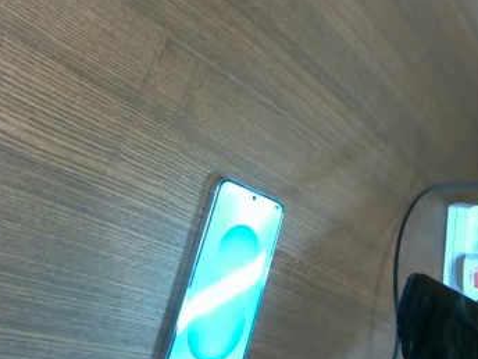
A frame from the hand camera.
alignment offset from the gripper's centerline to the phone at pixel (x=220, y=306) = 22 millimetres to the right; 166 millimetres down
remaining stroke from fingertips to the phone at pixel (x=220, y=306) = 153 millimetres
